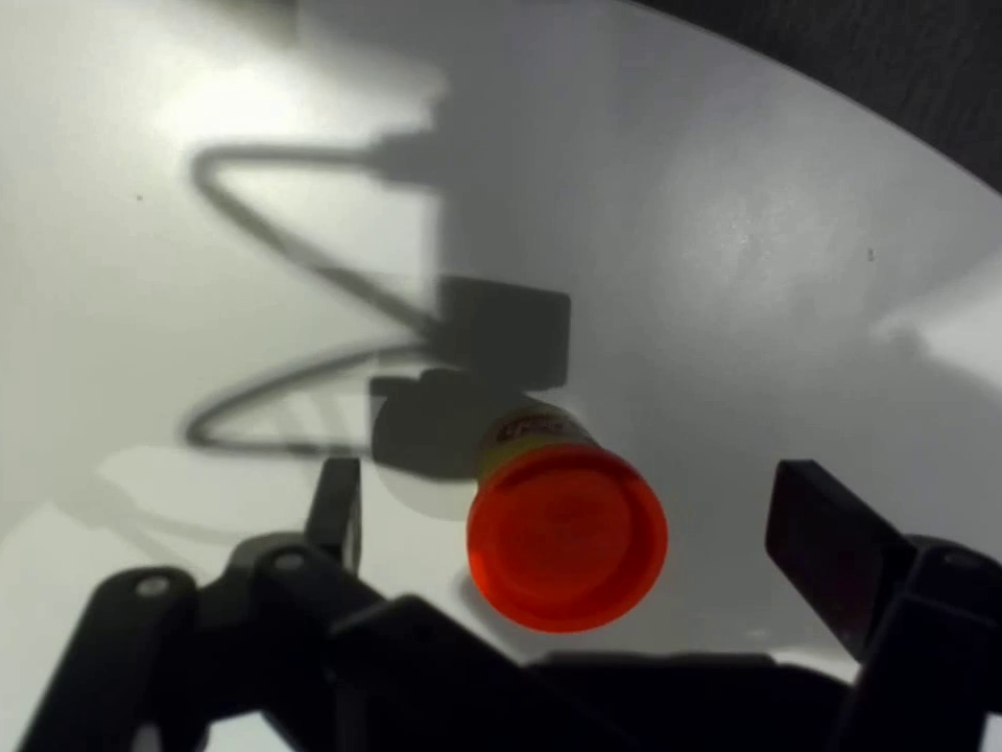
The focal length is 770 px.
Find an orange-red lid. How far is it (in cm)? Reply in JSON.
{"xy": [567, 535], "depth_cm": 20.2}
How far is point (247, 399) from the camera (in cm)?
24.0
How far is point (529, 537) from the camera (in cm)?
20.1
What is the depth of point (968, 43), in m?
0.857
